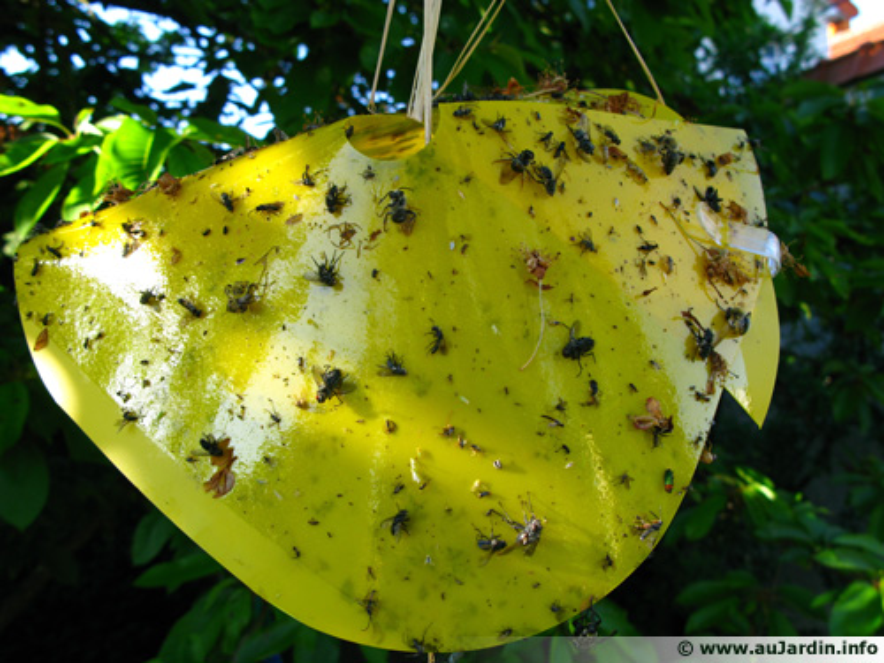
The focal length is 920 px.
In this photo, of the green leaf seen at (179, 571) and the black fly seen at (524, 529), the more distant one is the green leaf.
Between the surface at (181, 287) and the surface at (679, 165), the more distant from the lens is the surface at (679, 165).
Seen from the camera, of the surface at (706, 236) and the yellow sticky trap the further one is the surface at (706, 236).
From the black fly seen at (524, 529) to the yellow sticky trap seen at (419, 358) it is 4.5 cm.
